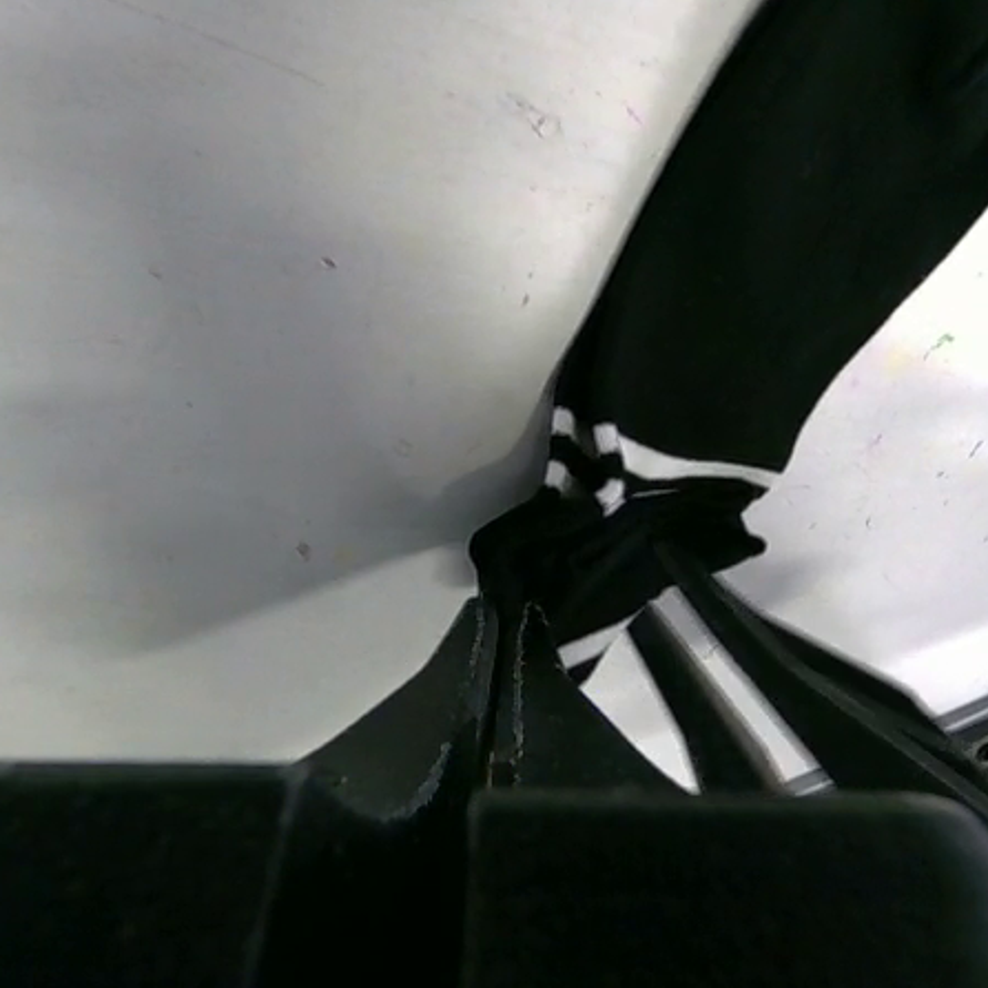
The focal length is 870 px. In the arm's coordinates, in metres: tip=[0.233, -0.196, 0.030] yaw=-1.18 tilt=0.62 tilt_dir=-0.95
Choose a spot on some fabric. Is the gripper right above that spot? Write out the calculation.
Fabric: at (873, 107)
Where the gripper would land: (440, 537)
Gap right in the image ~ 0.084 m
Gap up in the image ~ 0.066 m
Image right, in the arm's axes = (cos(yaw), sin(yaw)) = (cos(-1.18), sin(-1.18)) = (0.381, -0.925)
Image up, in the arm's axes = (-sin(yaw), cos(yaw)) = (0.925, 0.381)
Move = gap right * image right + gap up * image up = 0.084 * (0.381, -0.925) + 0.066 * (0.925, 0.381) = (0.093, -0.053) m
Goal = tip + move = (0.233, -0.196) + (0.093, -0.053) = (0.326, -0.249) m
Length of the move = sqrt(0.093**2 + (-0.053)**2) = 0.107 m
Lined up (within 0.02 m)? 0.107 >= 0.02, so no
